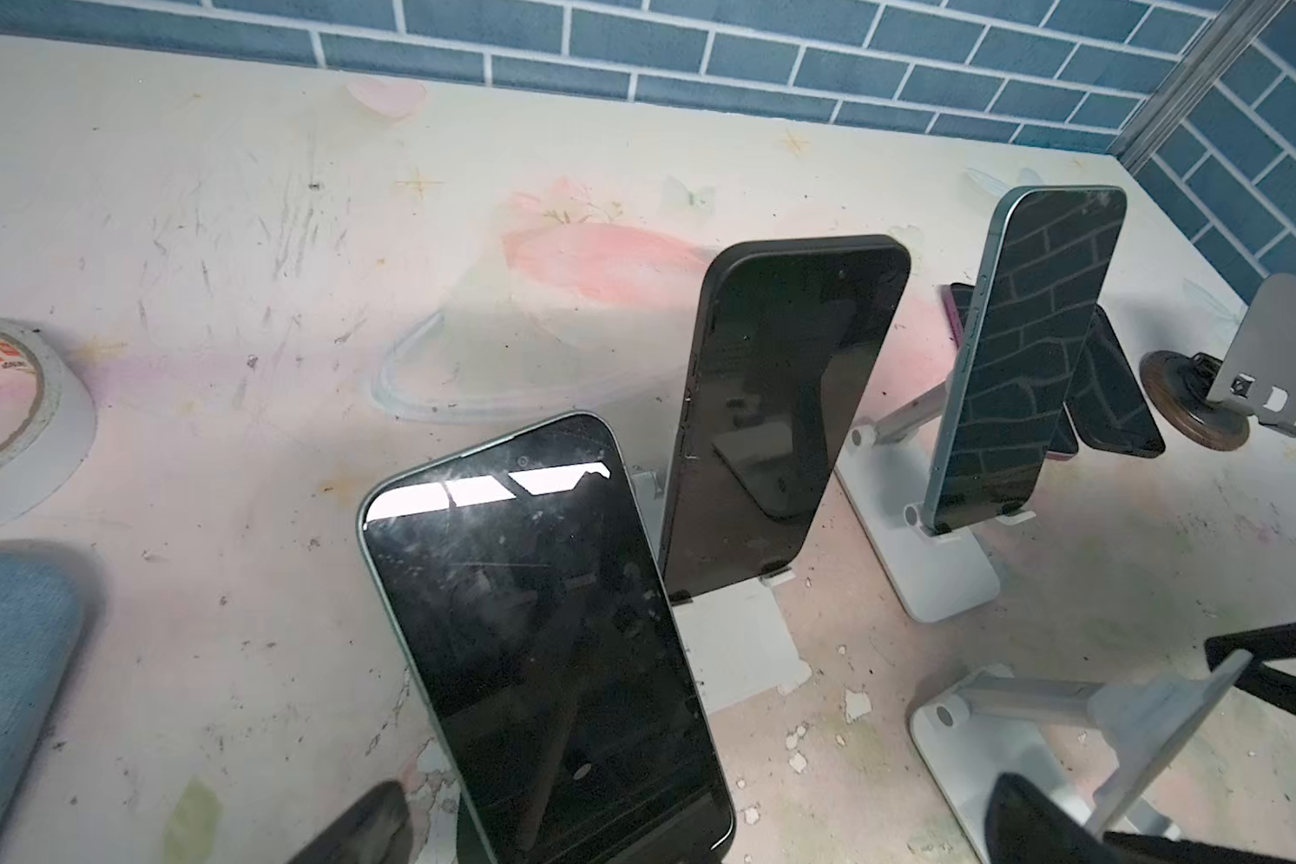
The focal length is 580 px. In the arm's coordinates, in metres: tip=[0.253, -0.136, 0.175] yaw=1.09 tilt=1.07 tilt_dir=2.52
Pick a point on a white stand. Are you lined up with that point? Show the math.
White stand: pixel (979, 736)
Where the gripper would land, going straight down: (606, 840)
Offset right in the picture ≈ 0.196 m
Offset up in the picture ≈ 0.047 m
Picture right, in the arm's axes = (cos(yaw), sin(yaw)) = (cos(1.09), sin(1.09)) = (0.462, 0.887)
Picture up, in the arm's axes = (-sin(yaw), cos(yaw)) = (-0.887, 0.462)
Move = offset right * picture right + offset up * picture up = 0.196 * (0.462, 0.887) + 0.047 * (-0.887, 0.462) = (0.049, 0.196) m
Goal = tip + move = (0.253, -0.136) + (0.049, 0.196) = (0.302, 0.060) m
Length of the move = sqrt(0.049^2 + 0.196^2) = 0.202 m
Lined up (within 0.02 m)? 0.202 >= 0.02, so no
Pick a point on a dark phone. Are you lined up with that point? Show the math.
Dark phone: pixel (1055, 227)
Where the gripper would land, going straight down: (606, 840)
Offset right in the picture ≈ 0.150 m
Offset up in the picture ≈ 0.192 m
Picture right, in the arm's axes = (cos(yaw), sin(yaw)) = (cos(1.09), sin(1.09)) = (0.462, 0.887)
Picture up, in the arm's axes = (-sin(yaw), cos(yaw)) = (-0.887, 0.462)
Move = offset right * picture right + offset up * picture up = 0.150 * (0.462, 0.887) + 0.192 * (-0.887, 0.462) = (-0.101, 0.222) m
Goal = tip + move = (0.253, -0.136) + (-0.101, 0.222) = (0.152, 0.086) m
Length of the move = sqrt((-0.101)^2 + 0.222^2) = 0.244 m
Lined up (within 0.02 m)? 0.244 >= 0.02, so no
